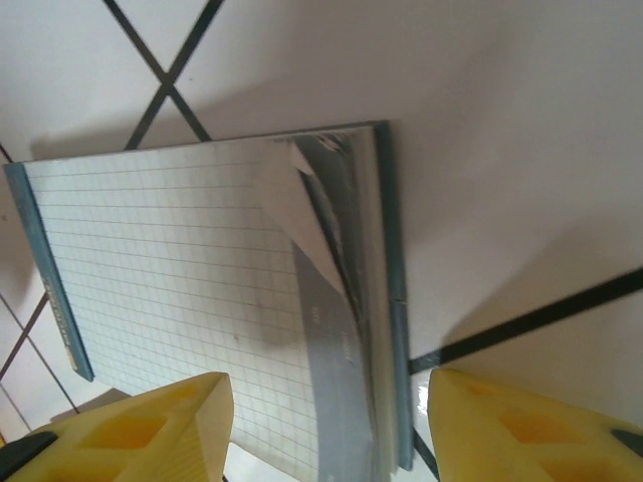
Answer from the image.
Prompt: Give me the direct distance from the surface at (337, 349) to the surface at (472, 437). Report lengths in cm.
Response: My estimate is 3.6 cm.

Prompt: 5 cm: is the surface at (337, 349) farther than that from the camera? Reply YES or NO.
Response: YES

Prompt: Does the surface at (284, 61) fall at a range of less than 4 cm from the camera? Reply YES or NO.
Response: NO

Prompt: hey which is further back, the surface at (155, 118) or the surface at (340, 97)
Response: The surface at (155, 118) is further away.

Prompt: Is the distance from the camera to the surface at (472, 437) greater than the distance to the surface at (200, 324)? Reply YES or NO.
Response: NO

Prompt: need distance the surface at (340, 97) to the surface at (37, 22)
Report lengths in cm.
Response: Around 11.6 cm, point to point.

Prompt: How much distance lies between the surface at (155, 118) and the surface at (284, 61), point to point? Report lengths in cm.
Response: Approximately 5.0 cm.

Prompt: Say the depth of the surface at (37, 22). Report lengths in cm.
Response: About 13.1 cm.

